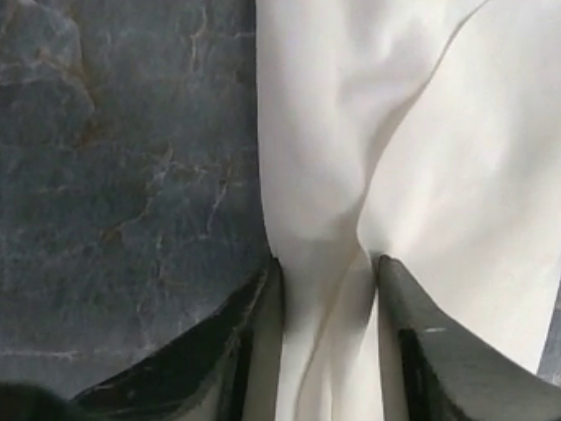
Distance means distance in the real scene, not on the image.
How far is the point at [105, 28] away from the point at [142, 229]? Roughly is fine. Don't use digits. Four centimetres
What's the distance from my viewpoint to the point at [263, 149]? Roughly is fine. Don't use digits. Fourteen centimetres
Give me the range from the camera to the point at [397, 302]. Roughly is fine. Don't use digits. Eleven centimetres
